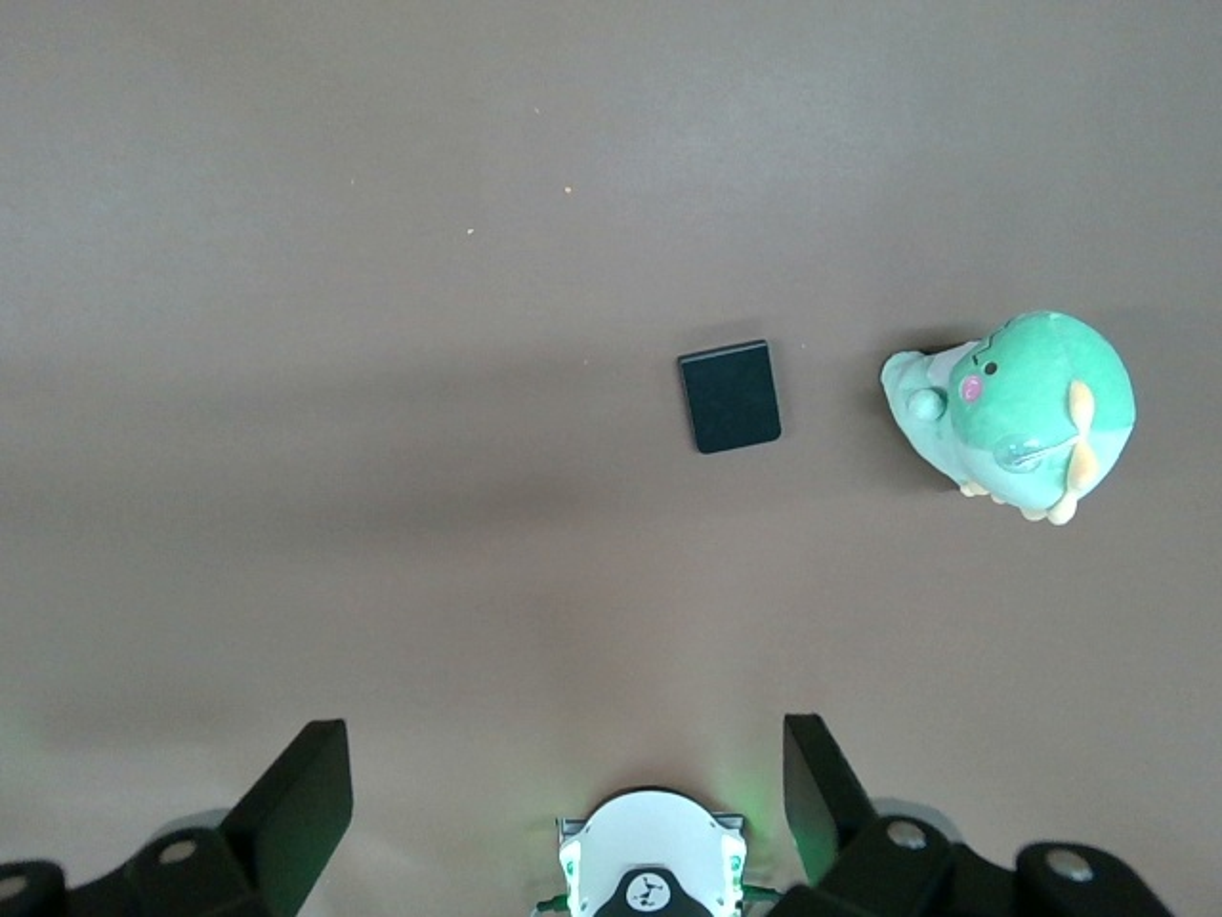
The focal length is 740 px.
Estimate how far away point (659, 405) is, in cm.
61.7
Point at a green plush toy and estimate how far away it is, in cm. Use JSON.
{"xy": [1024, 411], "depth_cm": 43.6}
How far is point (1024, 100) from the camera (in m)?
0.537
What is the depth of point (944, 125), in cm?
54.4
